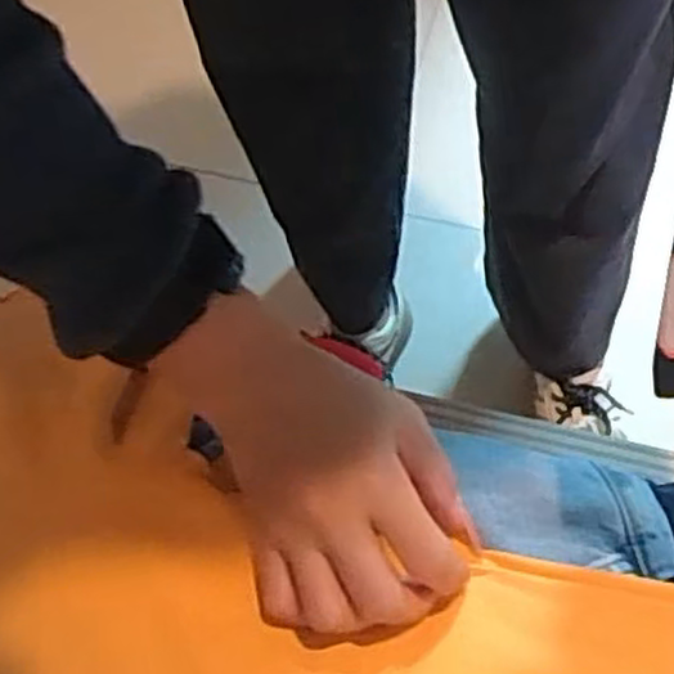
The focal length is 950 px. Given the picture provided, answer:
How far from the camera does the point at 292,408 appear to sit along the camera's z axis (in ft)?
1.288

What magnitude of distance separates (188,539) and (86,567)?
4.2 cm

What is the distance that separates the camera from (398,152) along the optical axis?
2.786 ft

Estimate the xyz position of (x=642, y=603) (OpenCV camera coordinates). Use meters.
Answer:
(0.128, 0.112, 0.378)

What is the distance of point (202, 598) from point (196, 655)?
2.6 centimetres

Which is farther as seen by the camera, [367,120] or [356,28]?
[367,120]

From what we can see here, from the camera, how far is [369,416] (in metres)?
0.386

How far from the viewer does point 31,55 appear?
33.7 cm

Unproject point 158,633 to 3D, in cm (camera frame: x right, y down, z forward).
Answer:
(-7.0, 11.8, 37.4)

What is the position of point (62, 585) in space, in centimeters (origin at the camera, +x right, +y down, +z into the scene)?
(-11.2, 10.3, 39.4)

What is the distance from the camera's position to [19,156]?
0.332 metres

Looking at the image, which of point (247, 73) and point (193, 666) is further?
point (247, 73)

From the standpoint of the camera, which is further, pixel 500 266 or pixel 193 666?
pixel 500 266

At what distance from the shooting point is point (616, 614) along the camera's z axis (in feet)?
1.235

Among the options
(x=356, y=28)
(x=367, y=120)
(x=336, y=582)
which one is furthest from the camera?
(x=367, y=120)

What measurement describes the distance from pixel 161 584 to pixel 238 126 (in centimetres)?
48.3

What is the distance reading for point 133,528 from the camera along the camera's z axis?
0.409 meters

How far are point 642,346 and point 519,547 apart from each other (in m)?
0.565

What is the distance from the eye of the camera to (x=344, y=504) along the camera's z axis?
35.6cm

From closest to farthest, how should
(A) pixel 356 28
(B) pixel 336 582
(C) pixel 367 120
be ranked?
(B) pixel 336 582, (A) pixel 356 28, (C) pixel 367 120

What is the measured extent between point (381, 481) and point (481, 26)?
38.2 centimetres

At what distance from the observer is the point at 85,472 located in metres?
0.435

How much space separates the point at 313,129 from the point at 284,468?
47.7cm
